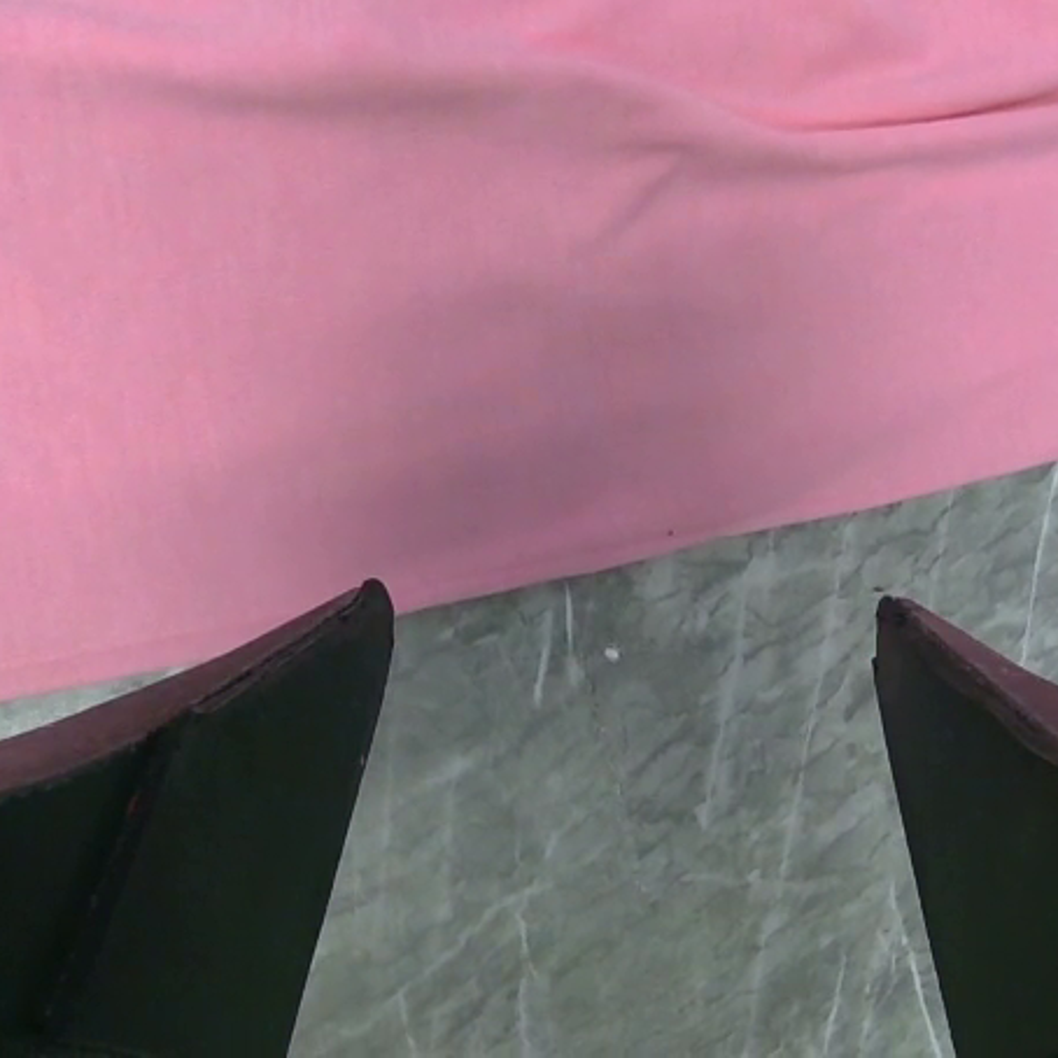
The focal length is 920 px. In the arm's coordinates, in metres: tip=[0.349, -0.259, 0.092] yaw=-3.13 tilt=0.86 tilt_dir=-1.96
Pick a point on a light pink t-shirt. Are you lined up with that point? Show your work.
Light pink t-shirt: pixel (623, 290)
Spot straight below the gripper: (511, 544)
Offset right in the picture ≈ 0.027 m
Offset up in the picture ≈ 0.062 m
Picture right, in the arm's axes = (cos(yaw), sin(yaw)) = (cos(-3.13), sin(-3.13)) = (-1.000, -0.012)
Picture up, in the arm's axes = (-sin(yaw), cos(yaw)) = (0.012, -1.000)
Move = offset right * picture right + offset up * picture up = 0.027 * (-1.000, -0.012) + 0.062 * (0.012, -1.000) = (-0.026, -0.062) m
New position = tip + move = (0.349, -0.259) + (-0.026, -0.062) = (0.323, -0.321) m
Distance to move = sqrt((-0.026)^2 + (-0.062)^2) = 0.067 m
Lined up (within 0.02 m)? 0.067 >= 0.02, so no
